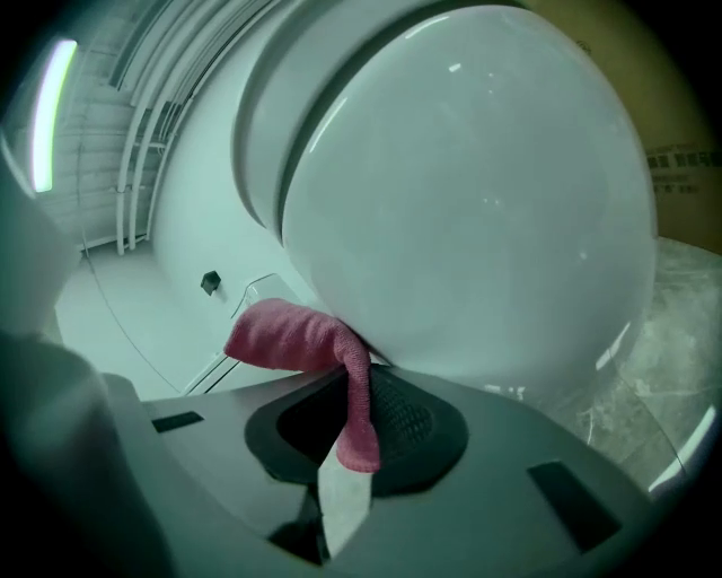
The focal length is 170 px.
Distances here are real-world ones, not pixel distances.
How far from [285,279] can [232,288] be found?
0.561 meters

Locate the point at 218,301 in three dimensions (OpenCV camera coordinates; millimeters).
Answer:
(-1259, 165, 1251)

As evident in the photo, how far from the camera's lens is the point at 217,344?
5.061 ft

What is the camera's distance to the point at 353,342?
0.333ft

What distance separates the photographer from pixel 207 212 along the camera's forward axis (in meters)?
0.973

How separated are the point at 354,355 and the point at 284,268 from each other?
38.10 inches

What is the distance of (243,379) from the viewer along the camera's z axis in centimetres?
42.5

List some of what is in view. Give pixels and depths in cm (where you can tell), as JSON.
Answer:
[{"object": "pink cloth", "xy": [306, 351], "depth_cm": 10.0}, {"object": "round white bowl", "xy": [474, 216]}]

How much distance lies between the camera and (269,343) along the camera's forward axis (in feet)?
0.329

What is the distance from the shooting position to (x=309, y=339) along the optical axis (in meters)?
0.101

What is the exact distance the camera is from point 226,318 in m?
1.300

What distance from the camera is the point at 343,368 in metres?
0.100

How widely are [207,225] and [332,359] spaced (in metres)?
1.557

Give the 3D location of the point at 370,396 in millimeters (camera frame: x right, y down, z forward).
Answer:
(6, 72, 97)

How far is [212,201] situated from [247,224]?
0.426 m
